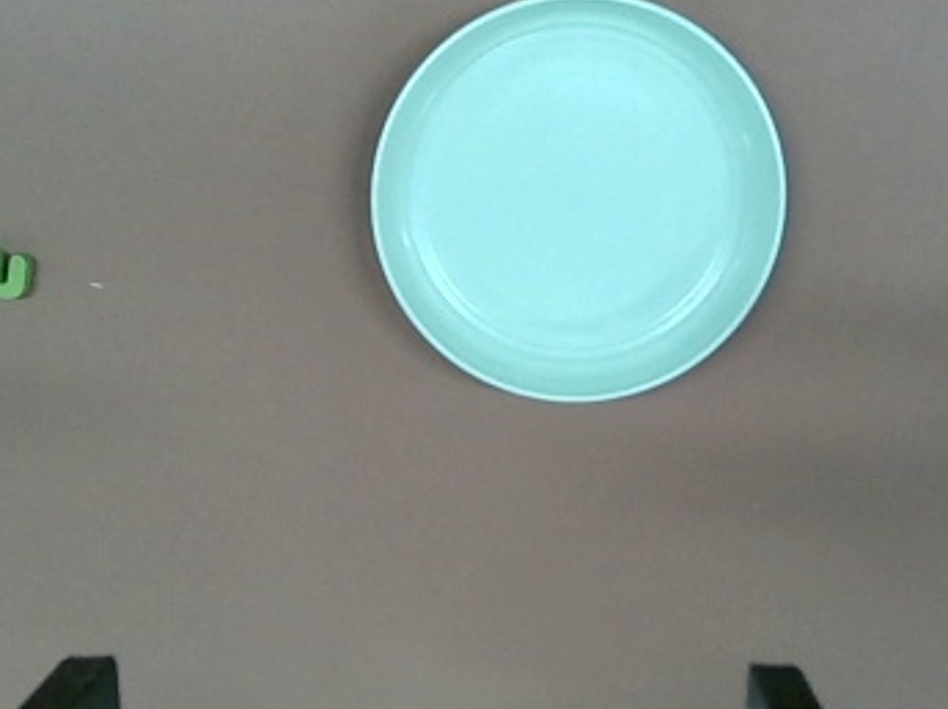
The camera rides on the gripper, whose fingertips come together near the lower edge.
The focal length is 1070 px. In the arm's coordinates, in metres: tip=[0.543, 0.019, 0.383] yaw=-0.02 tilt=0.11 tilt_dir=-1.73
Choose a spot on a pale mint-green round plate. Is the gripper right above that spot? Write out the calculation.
Pale mint-green round plate: at (575, 174)
Where the gripper would land: (494, 253)
Error right in the picture ≈ 0.041 m
Error up in the picture ≈ 0.040 m
Picture right, in the arm's axes = (cos(yaw), sin(yaw)) = (cos(-0.02), sin(-0.02)) = (1.000, -0.020)
Picture up, in the arm's axes = (-sin(yaw), cos(yaw)) = (0.020, 1.000)
Move = error right * picture right + error up * picture up = 0.041 * (1.000, -0.020) + 0.040 * (0.020, 1.000) = (0.042, 0.039) m
Target = tip + move = (0.543, 0.019) + (0.042, 0.039) = (0.585, 0.058) m
Length of the move = sqrt(0.042^2 + 0.039^2) = 0.057 m
Lined up (within 0.02 m)? 0.057 >= 0.02, so no
